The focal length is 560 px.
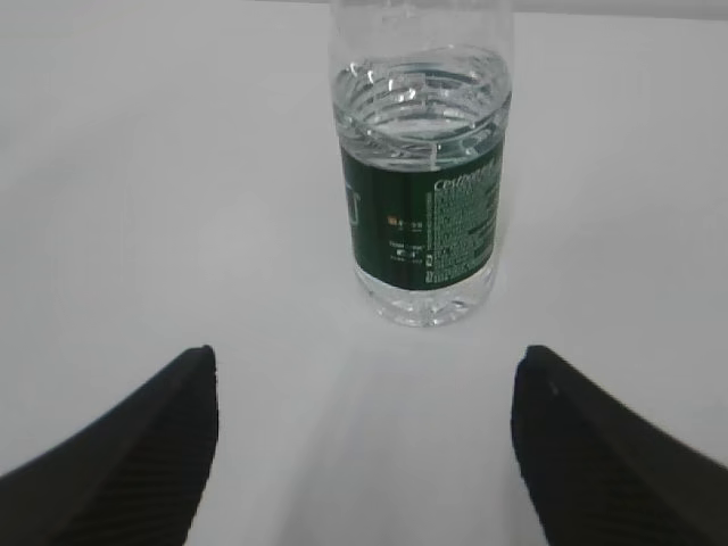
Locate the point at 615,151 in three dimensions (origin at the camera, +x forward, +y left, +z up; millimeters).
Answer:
(306, -136, 55)

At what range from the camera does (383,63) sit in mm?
168

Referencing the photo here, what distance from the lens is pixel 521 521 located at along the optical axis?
17.2cm

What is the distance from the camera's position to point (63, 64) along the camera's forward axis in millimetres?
452

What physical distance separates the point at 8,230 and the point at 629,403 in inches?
12.15

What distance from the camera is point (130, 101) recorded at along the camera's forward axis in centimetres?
39.6

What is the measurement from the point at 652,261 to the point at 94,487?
0.781 feet

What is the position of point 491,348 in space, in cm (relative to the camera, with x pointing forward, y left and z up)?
(21.9, -4.9, -3.8)

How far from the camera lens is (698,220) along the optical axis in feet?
0.857

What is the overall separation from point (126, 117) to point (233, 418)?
0.257m

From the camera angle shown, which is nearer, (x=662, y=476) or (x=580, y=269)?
(x=662, y=476)

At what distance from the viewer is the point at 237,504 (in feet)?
0.601

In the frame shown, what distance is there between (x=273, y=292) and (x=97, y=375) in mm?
78

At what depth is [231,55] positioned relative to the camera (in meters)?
0.439

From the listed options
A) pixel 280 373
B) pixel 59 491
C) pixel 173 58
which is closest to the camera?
pixel 59 491

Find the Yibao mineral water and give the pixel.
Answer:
(423,172)

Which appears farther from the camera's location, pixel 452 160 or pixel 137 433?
pixel 452 160

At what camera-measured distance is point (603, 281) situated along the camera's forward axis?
239mm
